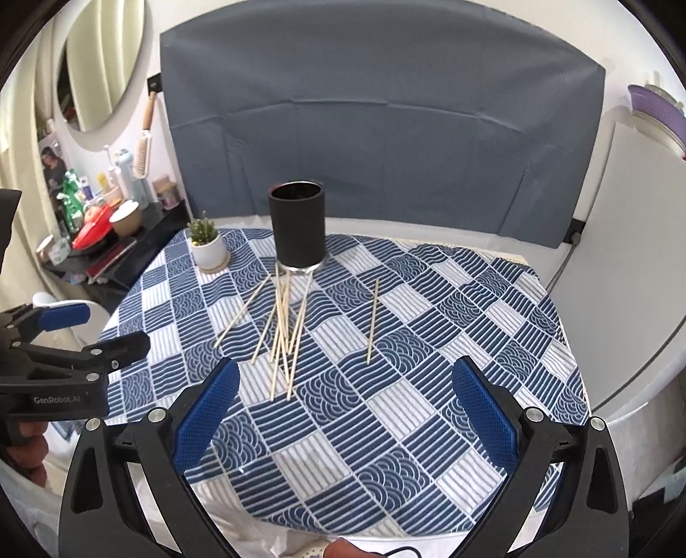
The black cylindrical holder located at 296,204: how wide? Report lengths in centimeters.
10 cm
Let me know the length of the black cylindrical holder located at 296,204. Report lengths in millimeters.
178 mm
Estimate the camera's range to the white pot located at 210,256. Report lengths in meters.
0.50 m
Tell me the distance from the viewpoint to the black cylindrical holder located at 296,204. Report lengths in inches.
17 in
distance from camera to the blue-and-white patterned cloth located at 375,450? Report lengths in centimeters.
29 cm
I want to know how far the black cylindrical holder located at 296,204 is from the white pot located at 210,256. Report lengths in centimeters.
22 cm
